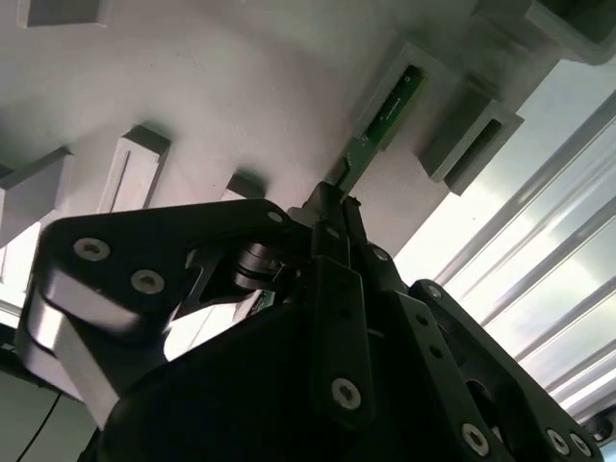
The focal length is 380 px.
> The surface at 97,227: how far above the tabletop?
~9 centimetres
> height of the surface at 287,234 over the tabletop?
~6 centimetres
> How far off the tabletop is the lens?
~16 centimetres
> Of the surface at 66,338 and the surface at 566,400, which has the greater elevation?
the surface at 66,338
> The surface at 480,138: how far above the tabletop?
~2 centimetres
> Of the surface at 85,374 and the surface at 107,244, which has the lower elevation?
the surface at 107,244
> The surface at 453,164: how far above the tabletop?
~2 centimetres
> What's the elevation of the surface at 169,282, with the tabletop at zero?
~10 centimetres
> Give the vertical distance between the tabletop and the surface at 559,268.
~0 centimetres
